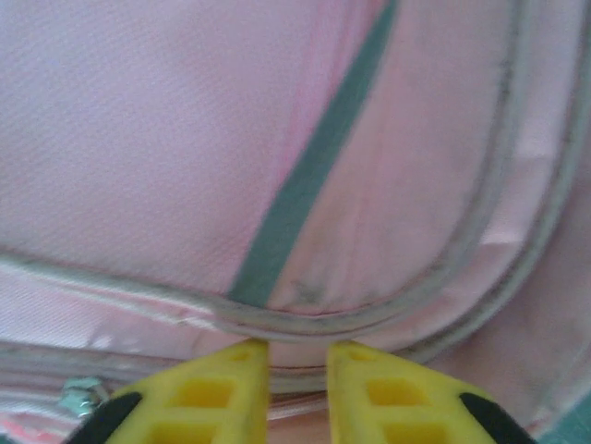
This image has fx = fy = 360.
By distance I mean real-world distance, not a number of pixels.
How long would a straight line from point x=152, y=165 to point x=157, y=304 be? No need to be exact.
3cm.
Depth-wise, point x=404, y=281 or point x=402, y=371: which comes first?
Point x=402, y=371.
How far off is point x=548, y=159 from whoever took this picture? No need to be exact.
9cm.
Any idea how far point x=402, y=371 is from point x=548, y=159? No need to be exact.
7cm.
